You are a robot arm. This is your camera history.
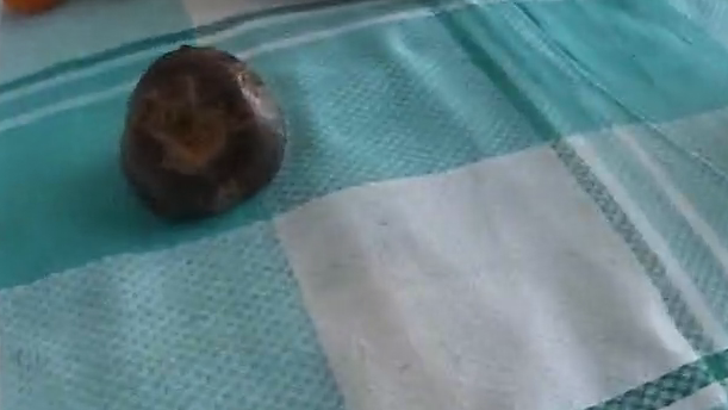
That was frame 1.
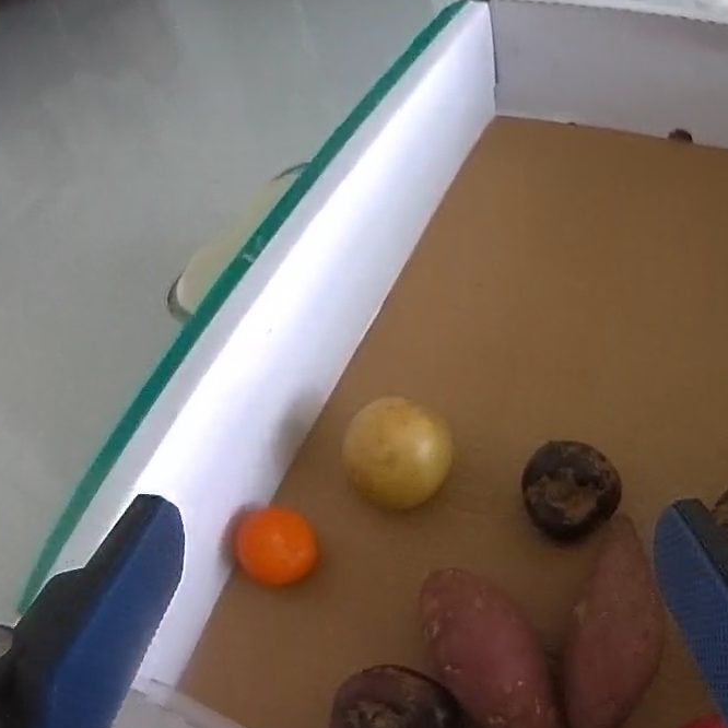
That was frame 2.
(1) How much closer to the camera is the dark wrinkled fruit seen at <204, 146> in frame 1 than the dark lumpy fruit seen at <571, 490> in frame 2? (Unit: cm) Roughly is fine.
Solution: 9 cm.
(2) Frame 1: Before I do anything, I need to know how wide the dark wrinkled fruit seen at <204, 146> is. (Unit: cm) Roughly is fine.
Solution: 4 cm.
